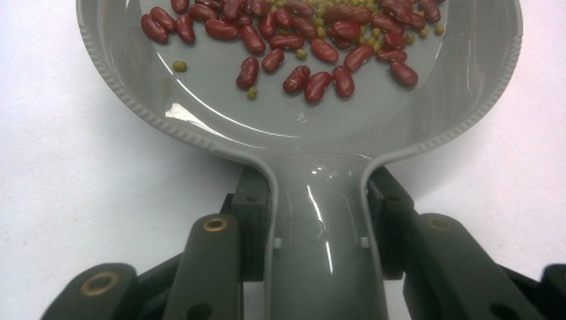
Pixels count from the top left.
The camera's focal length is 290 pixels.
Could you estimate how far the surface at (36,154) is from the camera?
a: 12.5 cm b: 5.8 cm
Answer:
a: 12.5 cm
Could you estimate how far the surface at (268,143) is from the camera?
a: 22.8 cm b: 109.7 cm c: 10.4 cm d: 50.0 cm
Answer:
c: 10.4 cm
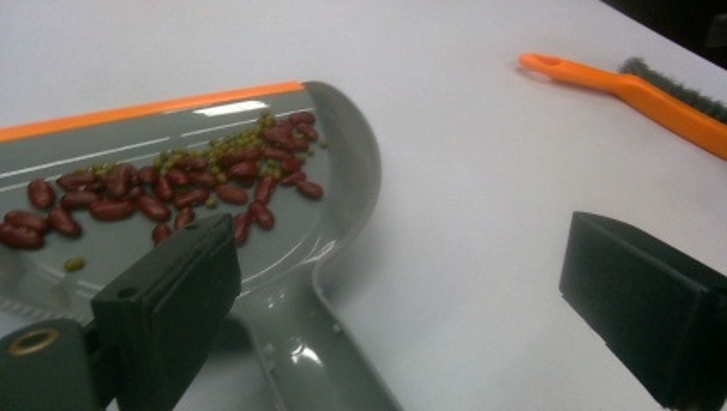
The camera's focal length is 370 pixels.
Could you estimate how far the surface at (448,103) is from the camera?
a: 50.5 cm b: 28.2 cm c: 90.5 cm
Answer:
b: 28.2 cm
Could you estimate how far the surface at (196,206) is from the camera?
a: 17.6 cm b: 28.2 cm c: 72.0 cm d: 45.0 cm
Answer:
a: 17.6 cm
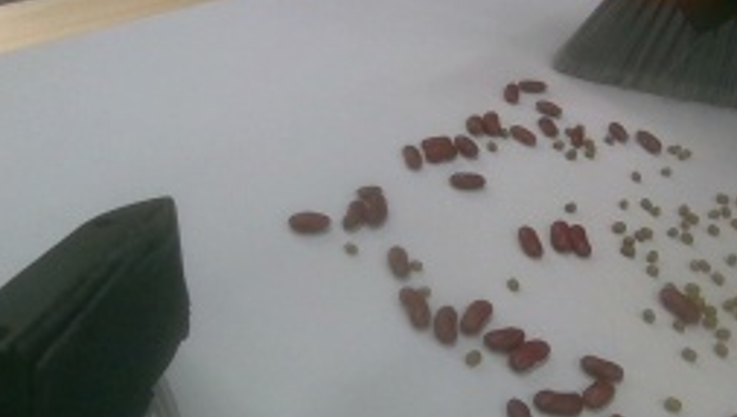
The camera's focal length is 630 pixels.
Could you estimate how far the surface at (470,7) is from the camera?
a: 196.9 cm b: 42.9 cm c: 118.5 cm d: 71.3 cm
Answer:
b: 42.9 cm
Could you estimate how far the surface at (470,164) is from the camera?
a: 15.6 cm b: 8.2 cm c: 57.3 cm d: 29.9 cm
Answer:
d: 29.9 cm
